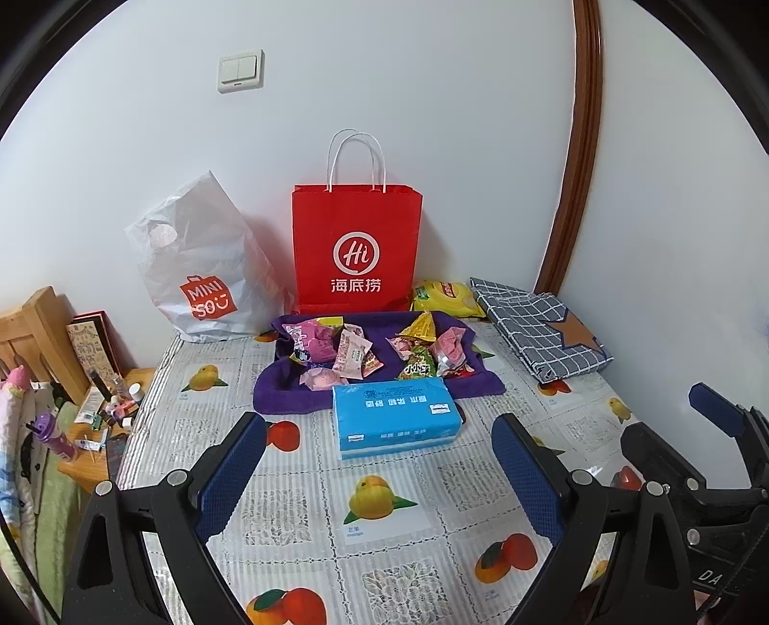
Is the width of the tissue box located at [399, 415] larger than 7.4 inches? Nope.
Suppose the yellow packet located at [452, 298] doesn't move. Would the tissue box located at [399, 415] have to travel farther from the camera or closer to the camera to reach it? Farther.
To reach the tissue box located at [399, 415] in this image, which way should the red paper bag located at [356, 235] go vertically? Down.
Assuming the yellow packet stays put, should the tissue box located at [399, 415] be carried down or up in the picture to reach it? Up.
